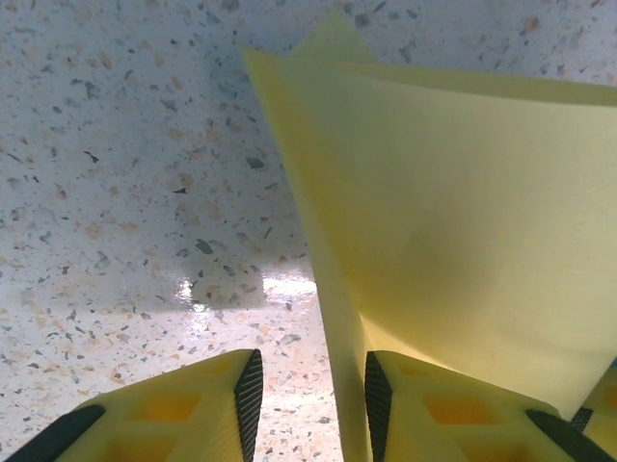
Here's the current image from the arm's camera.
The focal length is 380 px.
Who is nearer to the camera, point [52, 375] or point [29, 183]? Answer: Point [29, 183]
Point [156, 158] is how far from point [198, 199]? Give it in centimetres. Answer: Around 1.4 cm
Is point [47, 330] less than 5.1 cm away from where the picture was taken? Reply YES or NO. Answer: NO
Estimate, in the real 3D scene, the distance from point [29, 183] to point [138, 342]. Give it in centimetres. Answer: Around 5.1 cm
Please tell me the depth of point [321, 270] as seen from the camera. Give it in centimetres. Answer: Around 10.2 cm
